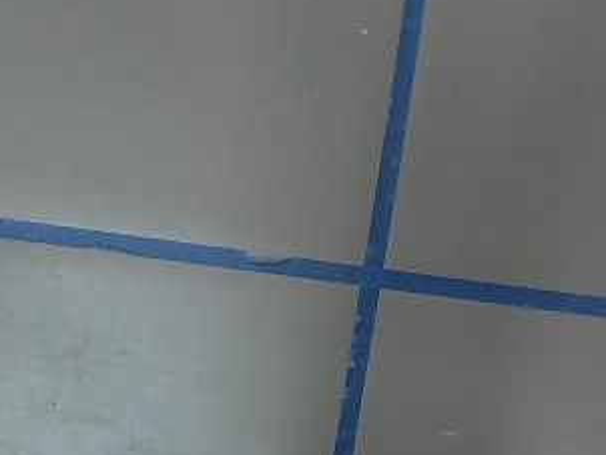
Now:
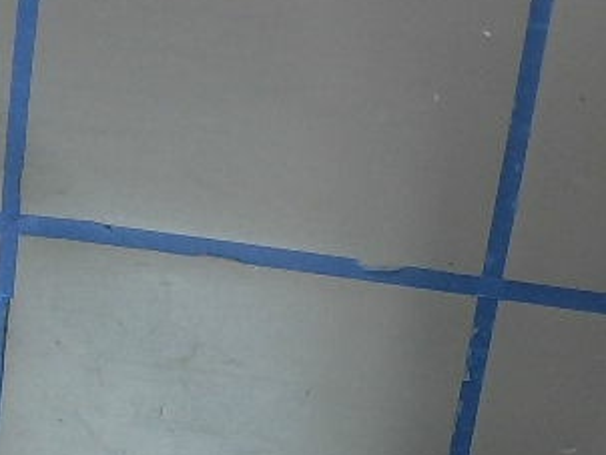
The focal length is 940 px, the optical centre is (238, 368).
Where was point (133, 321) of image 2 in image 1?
[24, 314]
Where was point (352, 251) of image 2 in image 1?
[239, 243]
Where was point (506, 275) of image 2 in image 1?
[387, 265]
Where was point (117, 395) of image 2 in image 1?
[10, 388]
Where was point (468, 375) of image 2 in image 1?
[353, 362]
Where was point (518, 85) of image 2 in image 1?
[395, 81]
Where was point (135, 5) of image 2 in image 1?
out of view
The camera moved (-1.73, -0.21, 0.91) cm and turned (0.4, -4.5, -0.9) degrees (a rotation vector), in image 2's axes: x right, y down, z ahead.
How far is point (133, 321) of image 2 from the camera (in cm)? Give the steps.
Same point in image 1: (24, 314)
Lens distortion: small
Without the rotation = (24, 314) rotated by (-0.4, 4.5, 0.9) degrees = (101, 319)
Parallax in x = 101 - 133 = -32 px
Pixels from centre = 101 - 238 = -137 px
Depth = (focal length * move right - pixels from centre * move ahead) / parallax = (940 * (-1.73) - (-137) * 0.91) / (-32) = (-1626.2 - (-124.67)) / (-32) = -1501.53 / (-32) = 46.9 cm
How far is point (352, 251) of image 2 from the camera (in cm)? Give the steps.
Same point in image 1: (239, 243)
Lens distortion: small
Without the rotation = (239, 243) rotated by (-0.4, 4.5, 0.9) degrees = (315, 250)
Parallax in x = 315 - 352 = -37 px
Pixels from centre = 315 - 238 = 77 px
Depth = (focal length * move right - pixels from centre * move ahead) / parallax = (940 * (-1.73) - 77 * 0.91) / (-37) = (-1626.2 - 70.07) / (-37) = -1696.27 / (-37) = 45.8 cm
